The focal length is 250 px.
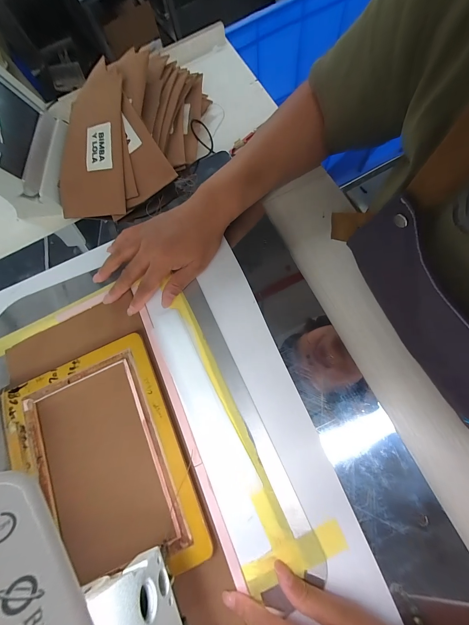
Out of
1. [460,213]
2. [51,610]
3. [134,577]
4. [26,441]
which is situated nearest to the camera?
[51,610]

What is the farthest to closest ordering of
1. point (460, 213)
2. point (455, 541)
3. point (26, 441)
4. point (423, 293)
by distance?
1. point (26, 441)
2. point (455, 541)
3. point (423, 293)
4. point (460, 213)

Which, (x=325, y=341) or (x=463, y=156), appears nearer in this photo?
(x=463, y=156)

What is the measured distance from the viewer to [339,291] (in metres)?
0.297

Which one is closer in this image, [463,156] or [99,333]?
[463,156]

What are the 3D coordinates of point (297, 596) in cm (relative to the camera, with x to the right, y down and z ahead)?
(5.4, 24.0, 21.9)

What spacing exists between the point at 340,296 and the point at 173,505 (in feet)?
0.921

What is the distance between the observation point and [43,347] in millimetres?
325

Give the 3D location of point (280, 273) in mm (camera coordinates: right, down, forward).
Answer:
(115, -99, 620)

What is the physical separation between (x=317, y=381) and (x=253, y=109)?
52.4 centimetres

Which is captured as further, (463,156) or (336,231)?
(336,231)

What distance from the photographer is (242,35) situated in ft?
1.778

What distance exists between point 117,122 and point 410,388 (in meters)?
0.491

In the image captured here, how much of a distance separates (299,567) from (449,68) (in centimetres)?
41.3

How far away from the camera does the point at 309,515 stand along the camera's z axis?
0.810 ft

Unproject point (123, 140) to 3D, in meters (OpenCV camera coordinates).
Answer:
(-0.151, -0.236, 0.337)

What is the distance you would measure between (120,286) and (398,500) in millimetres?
369

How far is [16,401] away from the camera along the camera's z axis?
0.287 metres

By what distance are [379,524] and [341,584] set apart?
0.061 meters

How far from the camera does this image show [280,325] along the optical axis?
0.623 meters

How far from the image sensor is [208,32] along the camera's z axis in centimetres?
44.5

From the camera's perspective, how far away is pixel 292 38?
0.586 metres

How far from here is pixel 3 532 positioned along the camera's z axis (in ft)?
0.297
